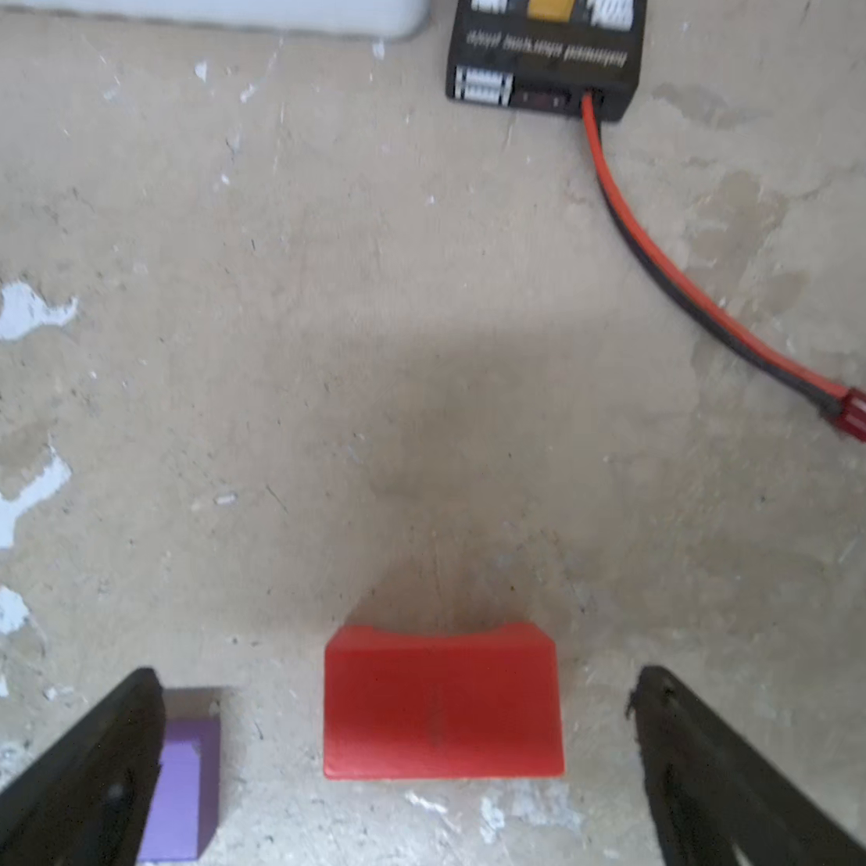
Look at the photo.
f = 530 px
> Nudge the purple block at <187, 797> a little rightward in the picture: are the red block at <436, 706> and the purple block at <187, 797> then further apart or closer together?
closer together
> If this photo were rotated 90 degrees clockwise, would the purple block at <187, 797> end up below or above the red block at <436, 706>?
above
